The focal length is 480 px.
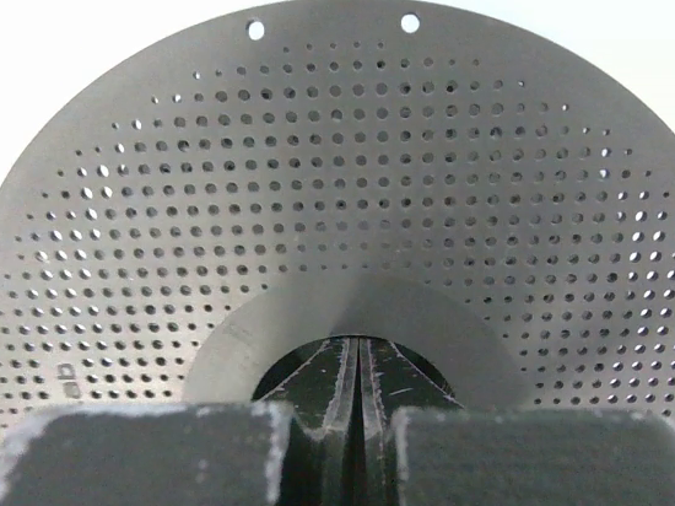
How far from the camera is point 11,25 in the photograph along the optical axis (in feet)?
0.53

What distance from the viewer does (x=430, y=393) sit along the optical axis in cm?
8.3

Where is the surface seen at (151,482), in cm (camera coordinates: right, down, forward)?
(-1.2, 1.5, 3.2)

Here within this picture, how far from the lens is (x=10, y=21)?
0.524 feet

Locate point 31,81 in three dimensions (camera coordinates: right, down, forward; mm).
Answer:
(-101, -57, 165)

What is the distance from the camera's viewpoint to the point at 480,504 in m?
0.03

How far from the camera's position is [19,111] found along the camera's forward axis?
168 millimetres

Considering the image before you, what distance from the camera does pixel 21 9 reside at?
0.16m

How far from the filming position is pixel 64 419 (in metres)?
0.04

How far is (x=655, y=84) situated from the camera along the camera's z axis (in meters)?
0.15

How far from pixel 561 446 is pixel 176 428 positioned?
0.03 meters

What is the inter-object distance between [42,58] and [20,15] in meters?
0.01

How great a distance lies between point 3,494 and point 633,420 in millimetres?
43

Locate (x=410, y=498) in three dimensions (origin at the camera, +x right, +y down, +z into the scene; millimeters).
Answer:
(5, 16, 31)

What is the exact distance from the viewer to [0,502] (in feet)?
0.10

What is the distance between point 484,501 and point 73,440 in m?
0.03

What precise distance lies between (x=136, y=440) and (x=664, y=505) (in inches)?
1.38
